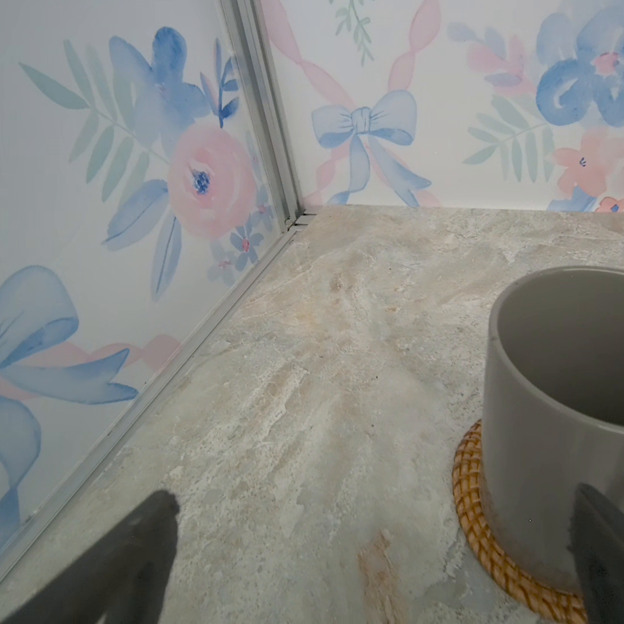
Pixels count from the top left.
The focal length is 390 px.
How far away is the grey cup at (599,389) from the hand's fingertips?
It's 149 mm.
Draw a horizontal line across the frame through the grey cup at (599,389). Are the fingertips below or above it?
The fingertips appear below the grey cup at (599,389) in the frame.
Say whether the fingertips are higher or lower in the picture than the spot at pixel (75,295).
In the picture, the fingertips appear lower than the spot at pixel (75,295).
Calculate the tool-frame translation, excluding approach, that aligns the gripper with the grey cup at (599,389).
Move 116 mm right and 38 mm down.
